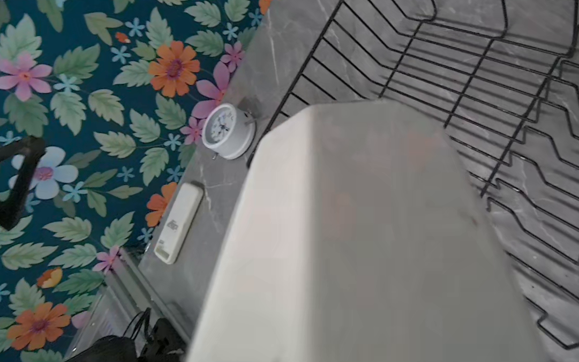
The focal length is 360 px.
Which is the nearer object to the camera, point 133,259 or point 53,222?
point 53,222

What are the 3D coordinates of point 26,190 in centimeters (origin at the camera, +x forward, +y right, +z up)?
(37.4, -22.4, -0.5)

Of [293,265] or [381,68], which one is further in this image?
[381,68]

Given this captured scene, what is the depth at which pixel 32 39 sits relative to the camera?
63.9cm

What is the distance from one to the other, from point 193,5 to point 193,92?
163 millimetres

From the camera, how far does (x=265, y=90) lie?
680 millimetres

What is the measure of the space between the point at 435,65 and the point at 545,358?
46.2 centimetres

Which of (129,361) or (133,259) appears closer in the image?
(129,361)

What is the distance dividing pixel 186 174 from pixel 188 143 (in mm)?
104

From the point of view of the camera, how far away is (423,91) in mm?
455

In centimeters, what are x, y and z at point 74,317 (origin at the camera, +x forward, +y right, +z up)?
(84.2, -41.1, -25.1)

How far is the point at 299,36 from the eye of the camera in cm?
66.1

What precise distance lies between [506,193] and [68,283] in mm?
806

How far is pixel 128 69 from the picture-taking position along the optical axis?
0.73 meters

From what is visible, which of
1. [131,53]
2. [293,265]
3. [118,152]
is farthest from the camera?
[118,152]

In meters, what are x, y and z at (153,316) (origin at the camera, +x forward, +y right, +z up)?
(0.700, -0.222, -0.217)

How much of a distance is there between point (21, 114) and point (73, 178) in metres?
0.13

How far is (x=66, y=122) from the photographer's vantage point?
2.316 feet

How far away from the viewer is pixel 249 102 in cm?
70.2

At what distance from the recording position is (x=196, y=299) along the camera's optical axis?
64.5 centimetres

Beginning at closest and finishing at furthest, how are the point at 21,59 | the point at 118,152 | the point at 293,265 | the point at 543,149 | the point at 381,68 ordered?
the point at 293,265 → the point at 543,149 → the point at 381,68 → the point at 21,59 → the point at 118,152

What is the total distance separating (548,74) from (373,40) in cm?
26.4

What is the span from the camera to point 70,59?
2.211 feet
